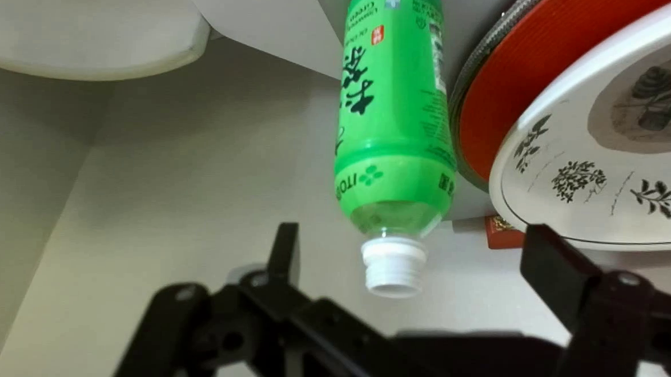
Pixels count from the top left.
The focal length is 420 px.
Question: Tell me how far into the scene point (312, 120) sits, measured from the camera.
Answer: That's 0.88 m.

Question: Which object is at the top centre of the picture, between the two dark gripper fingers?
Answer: A green plastic bottle

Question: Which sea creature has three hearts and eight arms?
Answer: The octopus has three hearts and eight arms.

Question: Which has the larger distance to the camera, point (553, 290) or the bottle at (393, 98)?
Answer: Looks like the bottle at (393, 98).

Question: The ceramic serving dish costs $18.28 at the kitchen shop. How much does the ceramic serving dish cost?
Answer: $18.28

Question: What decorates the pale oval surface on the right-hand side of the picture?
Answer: It has dark botanical drawings of leafy sprigs, along with some script-like writing.

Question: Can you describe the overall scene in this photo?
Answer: A green bottle with a white cap points down toward the camera's gripper, whose black fingers show along the bottom edge. To the right are a round red-orange item and a pale oval piece with plant drawings, while a whitish rounded object sits at the top left. The background is a plain, light grey surface.

